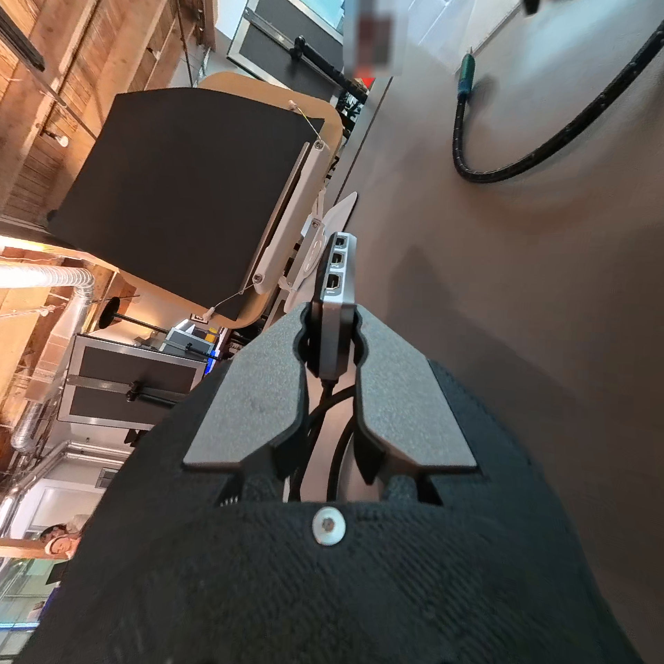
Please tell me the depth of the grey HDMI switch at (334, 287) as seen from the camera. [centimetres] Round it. 12 cm
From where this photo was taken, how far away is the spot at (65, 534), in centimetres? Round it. 402 cm
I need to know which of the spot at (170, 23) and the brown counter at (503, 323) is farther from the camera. The spot at (170, 23)
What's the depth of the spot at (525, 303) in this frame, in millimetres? 134 mm
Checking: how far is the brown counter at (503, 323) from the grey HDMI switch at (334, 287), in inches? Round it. 3 in
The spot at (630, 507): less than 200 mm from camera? Yes
